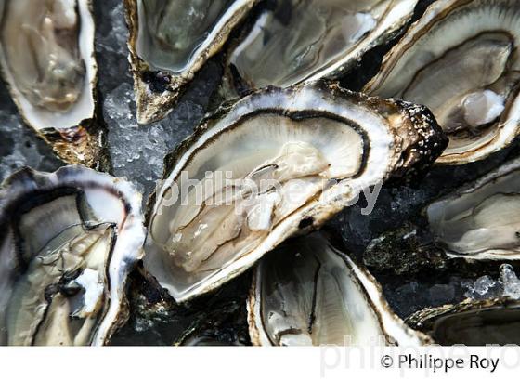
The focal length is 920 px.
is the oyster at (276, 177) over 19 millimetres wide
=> Yes
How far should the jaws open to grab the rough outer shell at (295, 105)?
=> ~45 millimetres
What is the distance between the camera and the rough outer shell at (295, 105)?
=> ~293 millimetres
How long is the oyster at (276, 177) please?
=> ~97 millimetres
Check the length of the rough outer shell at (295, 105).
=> ~93 millimetres
